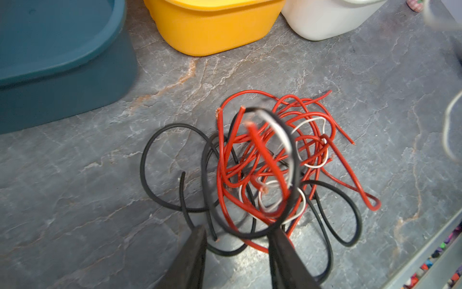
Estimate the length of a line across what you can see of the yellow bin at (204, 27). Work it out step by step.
Physical span ≈ 12.3 cm
Opposite edges: (157, 28), (270, 28)
Apparent span = 270 − 157 = 113 px
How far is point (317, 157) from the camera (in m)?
0.160
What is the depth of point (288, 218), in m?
0.151
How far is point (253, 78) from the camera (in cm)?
19.4
